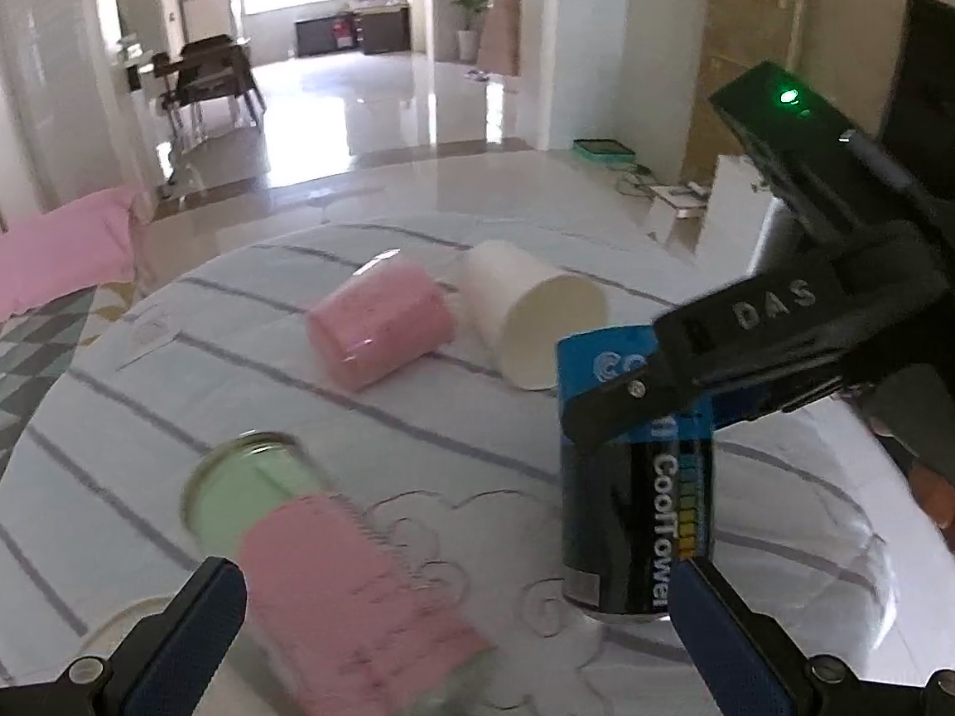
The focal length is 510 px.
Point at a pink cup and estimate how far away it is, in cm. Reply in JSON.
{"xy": [393, 315], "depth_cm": 27.3}
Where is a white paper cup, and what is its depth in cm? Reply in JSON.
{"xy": [527, 303], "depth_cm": 26.0}
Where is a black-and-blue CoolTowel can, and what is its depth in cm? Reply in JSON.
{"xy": [637, 502], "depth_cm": 15.7}
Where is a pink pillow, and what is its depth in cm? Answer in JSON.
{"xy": [75, 248], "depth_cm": 98.2}
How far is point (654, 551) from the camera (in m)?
0.156
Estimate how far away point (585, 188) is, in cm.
222.5
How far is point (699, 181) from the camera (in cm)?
190.4
